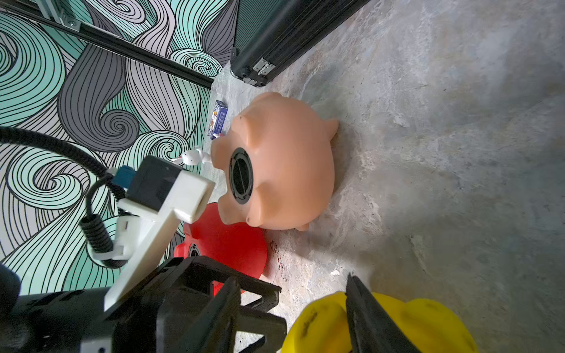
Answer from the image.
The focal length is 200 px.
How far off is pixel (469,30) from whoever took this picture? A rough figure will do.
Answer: 13 cm
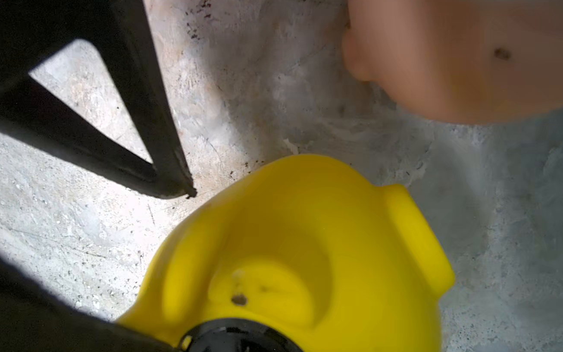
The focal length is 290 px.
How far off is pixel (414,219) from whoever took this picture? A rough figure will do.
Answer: 10 cm
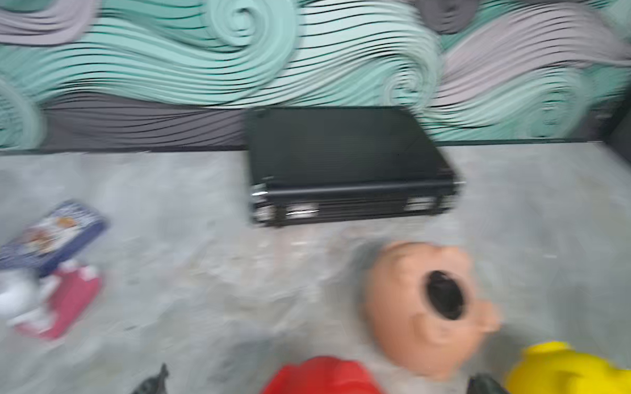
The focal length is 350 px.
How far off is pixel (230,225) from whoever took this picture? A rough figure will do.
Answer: 46 cm
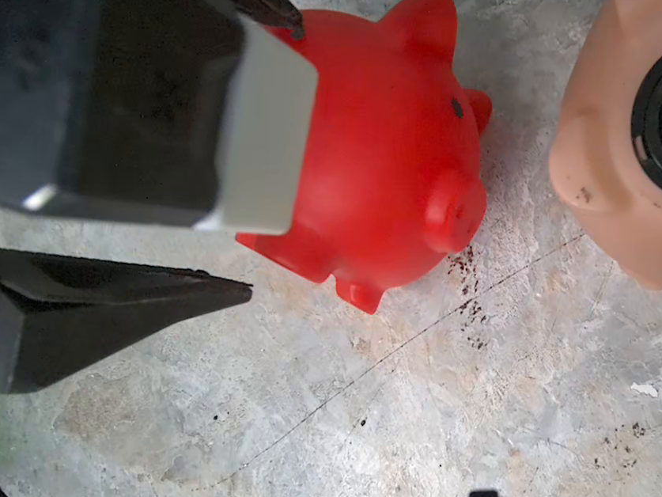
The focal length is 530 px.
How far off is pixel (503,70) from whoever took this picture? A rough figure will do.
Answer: 26 cm
